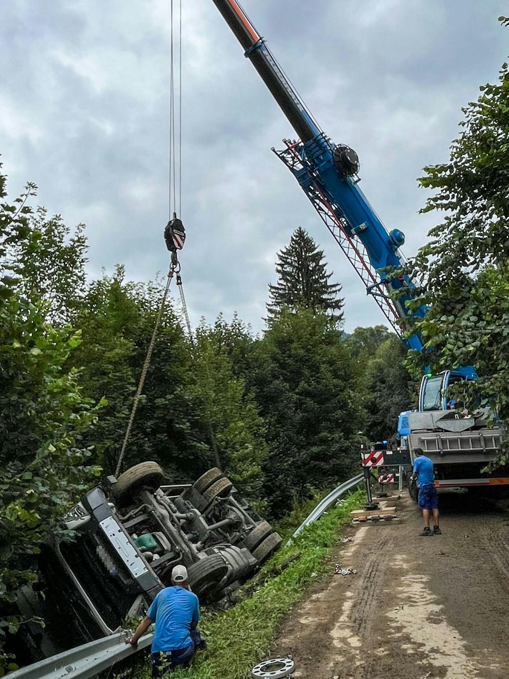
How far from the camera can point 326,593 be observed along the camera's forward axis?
7.19 meters

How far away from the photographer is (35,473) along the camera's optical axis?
15.3ft

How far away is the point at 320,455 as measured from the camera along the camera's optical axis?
2197cm

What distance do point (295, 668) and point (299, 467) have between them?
648 inches

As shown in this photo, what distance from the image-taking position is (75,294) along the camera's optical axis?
59.2 feet

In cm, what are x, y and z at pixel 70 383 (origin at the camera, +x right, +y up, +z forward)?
(-159, -38, 522)

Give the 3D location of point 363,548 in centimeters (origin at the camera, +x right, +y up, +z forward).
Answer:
(164, -316, 929)

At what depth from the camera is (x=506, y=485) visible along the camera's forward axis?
1133cm

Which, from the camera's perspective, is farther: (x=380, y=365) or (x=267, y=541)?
(x=380, y=365)

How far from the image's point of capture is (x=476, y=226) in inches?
262

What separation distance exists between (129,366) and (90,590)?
27.0ft

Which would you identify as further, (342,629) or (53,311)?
(53,311)

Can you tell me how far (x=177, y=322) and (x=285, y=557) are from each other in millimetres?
7837

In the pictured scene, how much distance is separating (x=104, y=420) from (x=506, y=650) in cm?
987

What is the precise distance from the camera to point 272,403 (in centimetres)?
2265

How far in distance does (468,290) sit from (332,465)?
52.2 ft

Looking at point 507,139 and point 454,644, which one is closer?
point 454,644

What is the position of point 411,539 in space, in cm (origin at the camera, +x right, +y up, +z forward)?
(244, -312, 957)

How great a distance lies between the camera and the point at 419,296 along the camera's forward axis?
6.98 meters

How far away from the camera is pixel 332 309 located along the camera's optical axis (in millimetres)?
47171

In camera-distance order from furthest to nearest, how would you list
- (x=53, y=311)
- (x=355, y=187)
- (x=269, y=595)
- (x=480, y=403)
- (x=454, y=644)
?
(x=53, y=311)
(x=355, y=187)
(x=269, y=595)
(x=480, y=403)
(x=454, y=644)

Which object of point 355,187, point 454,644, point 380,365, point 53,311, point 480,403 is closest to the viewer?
point 454,644

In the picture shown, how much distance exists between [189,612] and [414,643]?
1994 mm
